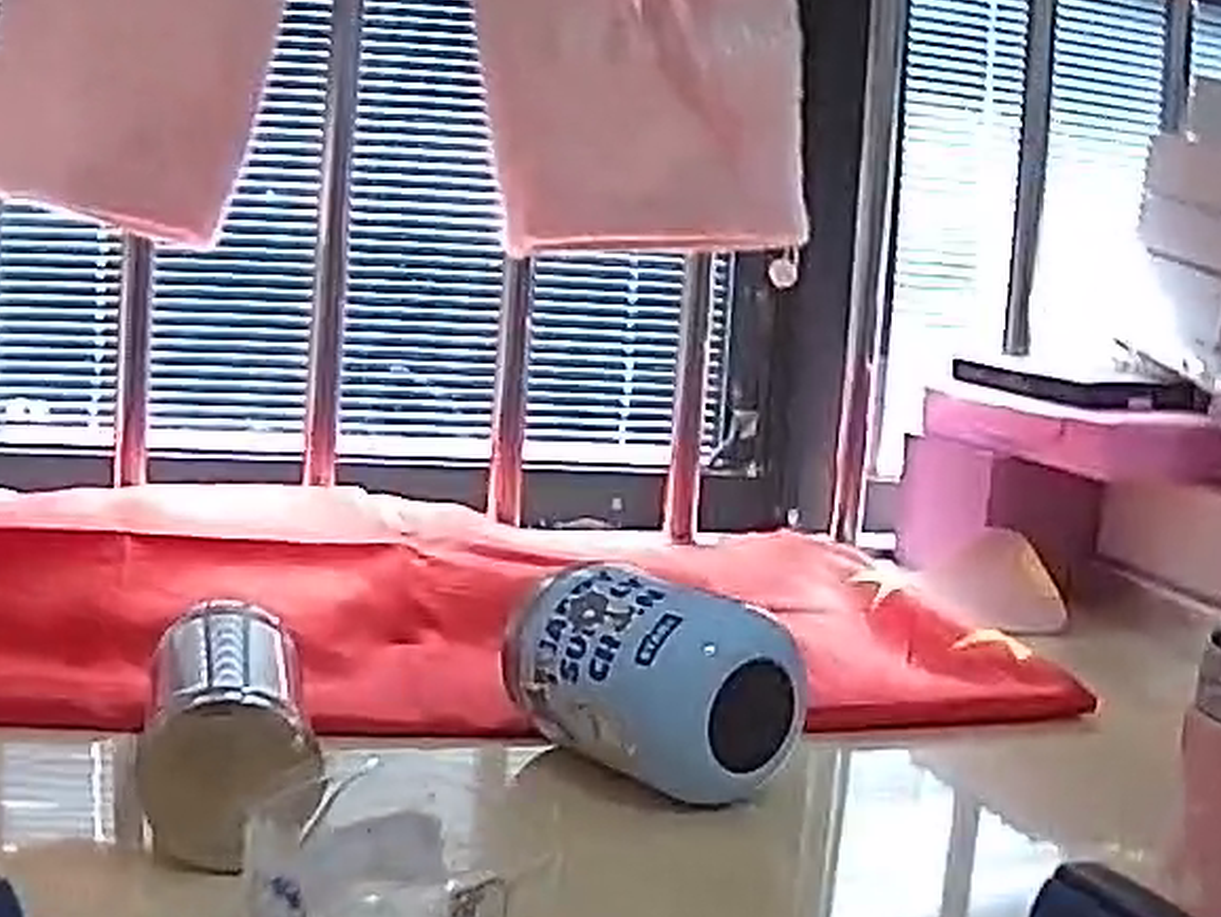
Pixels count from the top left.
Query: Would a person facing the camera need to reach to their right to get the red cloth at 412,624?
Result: Yes
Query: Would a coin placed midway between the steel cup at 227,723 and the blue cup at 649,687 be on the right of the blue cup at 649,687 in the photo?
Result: No
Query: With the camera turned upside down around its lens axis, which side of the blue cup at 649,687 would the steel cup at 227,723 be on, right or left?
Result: Right
